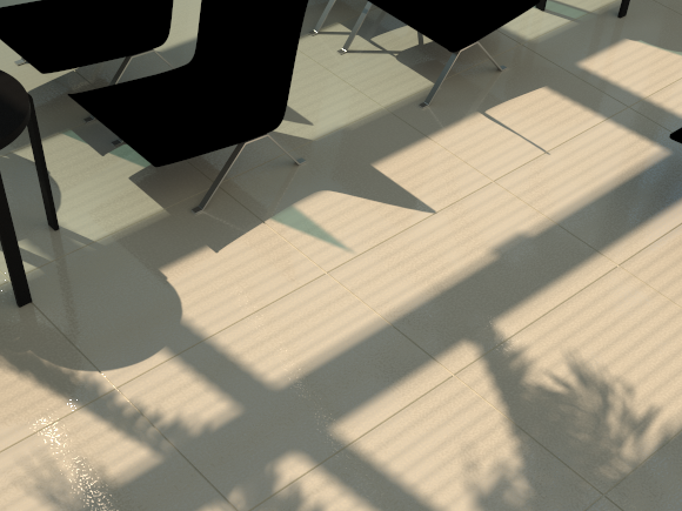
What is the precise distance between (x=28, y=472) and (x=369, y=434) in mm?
1314

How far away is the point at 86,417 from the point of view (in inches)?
159

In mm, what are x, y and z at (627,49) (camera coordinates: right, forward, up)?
(1737, 6439, 1228)

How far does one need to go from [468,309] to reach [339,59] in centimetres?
212

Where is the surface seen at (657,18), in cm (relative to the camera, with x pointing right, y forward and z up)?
(201, 676, 148)

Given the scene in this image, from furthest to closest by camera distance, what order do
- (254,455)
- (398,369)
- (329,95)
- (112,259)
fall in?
(329,95), (112,259), (398,369), (254,455)

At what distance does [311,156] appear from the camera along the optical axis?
17.8ft

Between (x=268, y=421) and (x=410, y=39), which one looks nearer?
(x=268, y=421)

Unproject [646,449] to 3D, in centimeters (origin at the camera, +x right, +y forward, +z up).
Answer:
(124, 405, -78)

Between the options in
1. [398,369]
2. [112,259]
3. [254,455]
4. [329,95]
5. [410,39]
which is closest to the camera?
[254,455]

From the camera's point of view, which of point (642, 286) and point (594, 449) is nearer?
point (594, 449)

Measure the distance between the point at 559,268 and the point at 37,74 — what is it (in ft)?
9.93

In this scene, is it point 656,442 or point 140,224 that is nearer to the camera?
point 656,442

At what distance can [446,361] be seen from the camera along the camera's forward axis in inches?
172

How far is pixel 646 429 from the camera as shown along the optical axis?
13.6 feet

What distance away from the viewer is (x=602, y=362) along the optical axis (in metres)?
4.41

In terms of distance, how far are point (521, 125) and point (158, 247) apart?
7.09 ft

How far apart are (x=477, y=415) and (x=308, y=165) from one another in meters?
1.80

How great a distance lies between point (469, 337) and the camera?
14.7ft

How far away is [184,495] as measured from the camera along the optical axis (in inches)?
149

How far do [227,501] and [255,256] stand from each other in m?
1.39

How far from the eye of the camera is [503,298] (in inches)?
185

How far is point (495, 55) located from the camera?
629 centimetres
